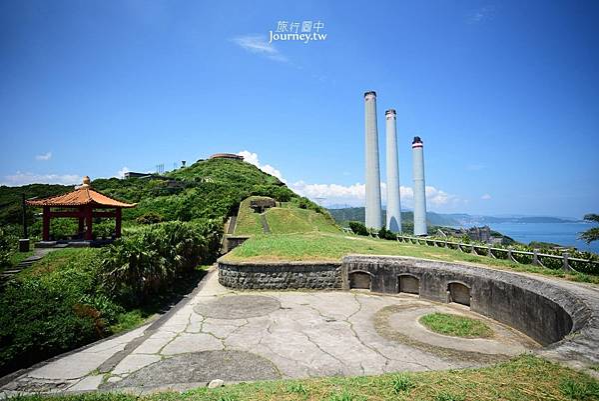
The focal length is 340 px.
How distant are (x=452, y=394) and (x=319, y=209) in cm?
3729

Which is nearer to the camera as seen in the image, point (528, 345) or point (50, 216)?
point (528, 345)

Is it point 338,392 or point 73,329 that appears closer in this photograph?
point 338,392

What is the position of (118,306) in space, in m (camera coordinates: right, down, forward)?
(-7.23, 4.22, 13.47)

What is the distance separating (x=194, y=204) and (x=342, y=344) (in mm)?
35162

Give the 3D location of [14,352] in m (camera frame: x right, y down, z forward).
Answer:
(-7.57, 4.03, 8.96)

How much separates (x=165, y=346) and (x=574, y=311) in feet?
37.3

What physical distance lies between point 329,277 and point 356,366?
834 centimetres

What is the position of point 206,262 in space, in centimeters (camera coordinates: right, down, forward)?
(-697, 462, 2520)

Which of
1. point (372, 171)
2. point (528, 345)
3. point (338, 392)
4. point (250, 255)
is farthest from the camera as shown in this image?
point (372, 171)

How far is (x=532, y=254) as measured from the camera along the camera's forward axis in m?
15.7

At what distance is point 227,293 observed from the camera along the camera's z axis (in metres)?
16.6

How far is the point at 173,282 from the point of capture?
1762 cm

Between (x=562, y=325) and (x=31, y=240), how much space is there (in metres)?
27.9

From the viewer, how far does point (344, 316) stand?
42.1 feet

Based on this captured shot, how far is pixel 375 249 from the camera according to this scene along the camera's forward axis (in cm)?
1944

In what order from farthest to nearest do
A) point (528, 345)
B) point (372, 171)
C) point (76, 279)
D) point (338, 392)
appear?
point (372, 171)
point (76, 279)
point (528, 345)
point (338, 392)

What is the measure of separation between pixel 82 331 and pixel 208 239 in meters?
13.7

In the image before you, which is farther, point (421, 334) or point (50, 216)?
point (50, 216)

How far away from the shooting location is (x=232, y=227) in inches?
1368

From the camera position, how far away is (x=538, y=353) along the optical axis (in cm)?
593

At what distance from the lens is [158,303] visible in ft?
49.3

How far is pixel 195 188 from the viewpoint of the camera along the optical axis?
159 feet
